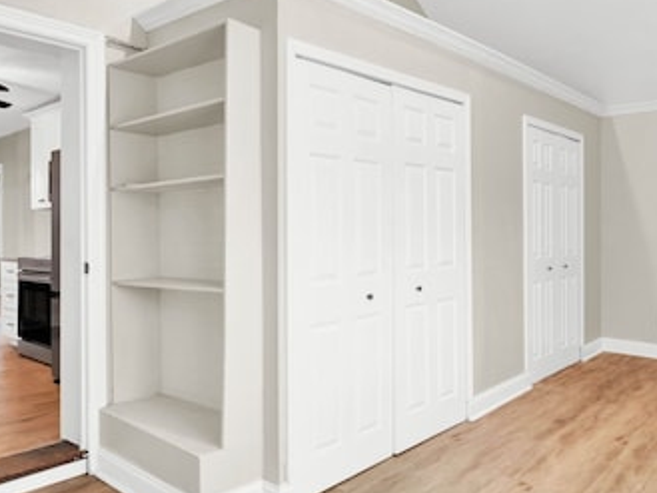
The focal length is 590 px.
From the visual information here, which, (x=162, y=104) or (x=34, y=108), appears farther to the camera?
(x=34, y=108)

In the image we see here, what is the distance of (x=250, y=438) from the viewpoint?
2.52 metres

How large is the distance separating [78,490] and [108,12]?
2.29 metres

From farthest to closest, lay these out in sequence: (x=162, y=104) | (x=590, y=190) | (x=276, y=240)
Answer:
(x=590, y=190) → (x=162, y=104) → (x=276, y=240)

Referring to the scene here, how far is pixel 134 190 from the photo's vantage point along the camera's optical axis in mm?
2877

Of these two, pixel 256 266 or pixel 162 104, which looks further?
pixel 162 104

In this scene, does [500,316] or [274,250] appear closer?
[274,250]

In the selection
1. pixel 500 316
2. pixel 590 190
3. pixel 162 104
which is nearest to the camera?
pixel 162 104

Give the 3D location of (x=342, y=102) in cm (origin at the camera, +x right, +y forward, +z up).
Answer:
(6, 281, 68)

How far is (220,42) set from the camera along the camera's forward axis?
257cm

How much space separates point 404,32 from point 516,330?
2.26 m

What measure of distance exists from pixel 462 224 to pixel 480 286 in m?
0.47

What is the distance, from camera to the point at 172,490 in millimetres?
2458

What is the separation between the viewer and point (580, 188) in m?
5.34

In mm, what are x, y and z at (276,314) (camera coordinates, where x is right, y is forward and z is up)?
(-224, 2523, -288)

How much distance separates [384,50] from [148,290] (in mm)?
1748

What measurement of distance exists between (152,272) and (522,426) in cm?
238

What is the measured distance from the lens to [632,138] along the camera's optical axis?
18.4 feet

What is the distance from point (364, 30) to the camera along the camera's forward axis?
9.73 feet

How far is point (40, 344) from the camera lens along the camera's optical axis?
527cm

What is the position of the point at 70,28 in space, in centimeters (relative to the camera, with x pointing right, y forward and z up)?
(-121, 272, 102)

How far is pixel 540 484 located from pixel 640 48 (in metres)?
3.65

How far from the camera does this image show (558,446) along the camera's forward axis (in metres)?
3.37
